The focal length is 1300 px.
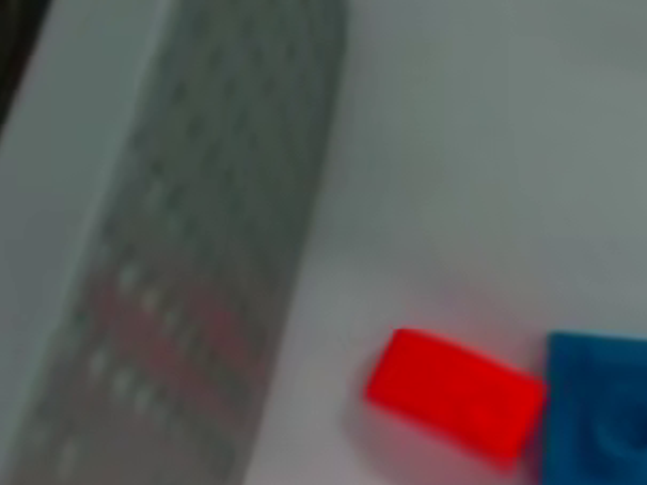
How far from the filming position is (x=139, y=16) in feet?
0.379

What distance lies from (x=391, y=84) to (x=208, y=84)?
120 millimetres

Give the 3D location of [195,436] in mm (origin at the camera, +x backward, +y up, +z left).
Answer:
(-196, -29, 19)

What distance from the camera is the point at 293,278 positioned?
10.19 inches

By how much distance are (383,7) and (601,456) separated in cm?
10.9

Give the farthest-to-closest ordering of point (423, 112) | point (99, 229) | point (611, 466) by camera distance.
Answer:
point (423, 112), point (611, 466), point (99, 229)

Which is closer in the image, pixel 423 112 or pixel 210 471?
pixel 210 471

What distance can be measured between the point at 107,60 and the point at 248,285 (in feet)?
0.335

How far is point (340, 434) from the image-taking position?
0.259 meters

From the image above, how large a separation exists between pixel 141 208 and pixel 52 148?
0.037 m

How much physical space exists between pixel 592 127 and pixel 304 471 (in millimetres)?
94

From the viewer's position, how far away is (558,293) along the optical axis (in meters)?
0.264

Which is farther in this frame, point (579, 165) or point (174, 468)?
point (579, 165)

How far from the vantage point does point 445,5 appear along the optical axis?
0.937ft

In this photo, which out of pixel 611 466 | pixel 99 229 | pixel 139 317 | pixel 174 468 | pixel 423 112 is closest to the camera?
pixel 99 229

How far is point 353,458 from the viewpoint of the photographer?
258 mm

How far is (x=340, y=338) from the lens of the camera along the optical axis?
26.5cm

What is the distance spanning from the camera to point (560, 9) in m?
0.283

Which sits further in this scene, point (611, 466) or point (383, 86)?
point (383, 86)

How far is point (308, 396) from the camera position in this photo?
26.2 centimetres

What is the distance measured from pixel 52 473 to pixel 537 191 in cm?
15.5

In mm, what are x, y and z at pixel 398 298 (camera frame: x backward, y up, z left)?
(-267, -11, -15)

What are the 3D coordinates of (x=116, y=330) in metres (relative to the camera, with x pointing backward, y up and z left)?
(-0.148, -0.010, 0.023)
